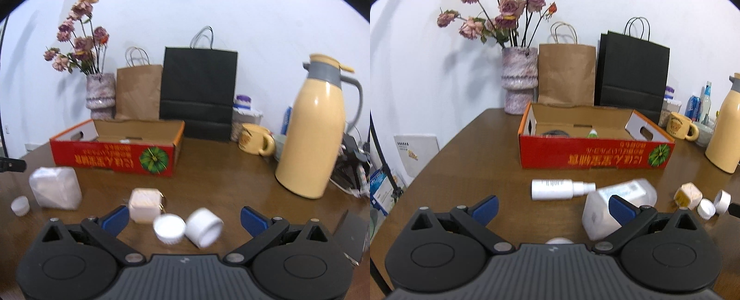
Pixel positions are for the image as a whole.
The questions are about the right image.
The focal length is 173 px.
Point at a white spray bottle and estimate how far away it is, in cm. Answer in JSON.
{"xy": [555, 189], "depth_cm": 24.4}
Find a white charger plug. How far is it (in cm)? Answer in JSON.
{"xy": [688, 197], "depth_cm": 21.9}
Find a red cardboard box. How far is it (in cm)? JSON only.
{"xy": [596, 157], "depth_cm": 31.4}
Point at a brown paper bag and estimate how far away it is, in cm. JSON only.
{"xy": [566, 74], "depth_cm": 56.1}
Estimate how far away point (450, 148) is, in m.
0.37
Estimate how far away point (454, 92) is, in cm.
65.7
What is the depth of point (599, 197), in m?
0.18
